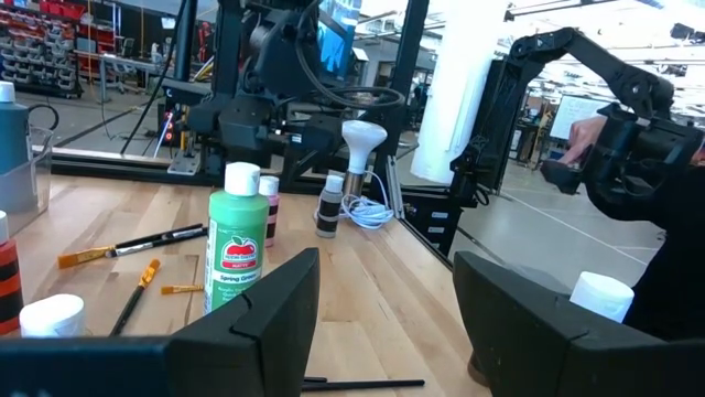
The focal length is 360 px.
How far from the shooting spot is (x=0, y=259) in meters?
0.279

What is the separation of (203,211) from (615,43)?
484.4 cm

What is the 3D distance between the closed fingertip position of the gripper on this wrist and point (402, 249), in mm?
471

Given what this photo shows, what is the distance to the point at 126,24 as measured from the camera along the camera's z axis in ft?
11.050

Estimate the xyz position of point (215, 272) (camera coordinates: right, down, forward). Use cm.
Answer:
(-11.9, 6.0, 30.1)

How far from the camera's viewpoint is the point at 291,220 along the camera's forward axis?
61.2cm

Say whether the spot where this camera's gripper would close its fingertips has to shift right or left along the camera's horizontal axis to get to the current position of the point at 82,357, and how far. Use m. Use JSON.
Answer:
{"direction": "left", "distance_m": 0.038}

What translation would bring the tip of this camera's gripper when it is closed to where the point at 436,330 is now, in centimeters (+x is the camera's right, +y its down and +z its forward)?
(8.2, 12.6, 29.4)

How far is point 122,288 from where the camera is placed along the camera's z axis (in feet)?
1.218

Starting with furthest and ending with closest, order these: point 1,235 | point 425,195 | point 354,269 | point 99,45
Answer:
point 99,45
point 425,195
point 354,269
point 1,235

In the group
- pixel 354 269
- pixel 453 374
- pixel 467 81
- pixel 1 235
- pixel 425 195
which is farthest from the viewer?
pixel 467 81

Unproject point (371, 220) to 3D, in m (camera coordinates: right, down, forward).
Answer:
(0.029, 0.032, 0.640)

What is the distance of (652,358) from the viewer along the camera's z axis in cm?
4.3

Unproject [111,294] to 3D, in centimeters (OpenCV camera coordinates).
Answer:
(-24.7, 9.4, 35.8)

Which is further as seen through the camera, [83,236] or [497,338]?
[83,236]

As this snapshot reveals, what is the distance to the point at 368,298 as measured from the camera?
439 millimetres

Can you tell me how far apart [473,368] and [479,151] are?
2.065 feet

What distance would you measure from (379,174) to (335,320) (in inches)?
17.95

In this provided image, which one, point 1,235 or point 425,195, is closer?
point 1,235

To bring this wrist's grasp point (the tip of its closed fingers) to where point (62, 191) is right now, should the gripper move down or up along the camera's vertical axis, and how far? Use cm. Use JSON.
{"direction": "up", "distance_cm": 3.6}

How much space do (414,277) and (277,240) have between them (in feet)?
0.687

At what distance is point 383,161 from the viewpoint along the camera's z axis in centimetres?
79.6

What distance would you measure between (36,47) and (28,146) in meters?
4.155

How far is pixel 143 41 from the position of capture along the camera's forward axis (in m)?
3.432

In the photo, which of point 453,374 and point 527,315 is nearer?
point 527,315

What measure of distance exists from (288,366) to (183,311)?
33.2 centimetres

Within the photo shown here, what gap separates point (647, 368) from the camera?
44mm
